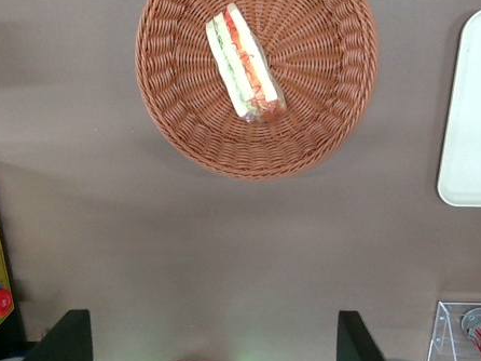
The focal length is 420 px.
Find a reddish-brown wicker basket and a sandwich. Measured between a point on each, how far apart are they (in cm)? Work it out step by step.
Reddish-brown wicker basket: pixel (321, 48), depth ≈ 53.1 cm
Sandwich: pixel (244, 67), depth ≈ 46.2 cm
Offset in the image plane ≈ 10.7 cm
Depth offset = 53.1 - 46.2 = 6.9 cm
Straight-line distance = sqrt(offset in the image plane^2 + depth offset^2) = sqrt(10.7^2 + 6.9^2) = 12.7 cm
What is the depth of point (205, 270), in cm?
66.9
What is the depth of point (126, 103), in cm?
58.6
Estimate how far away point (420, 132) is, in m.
0.576
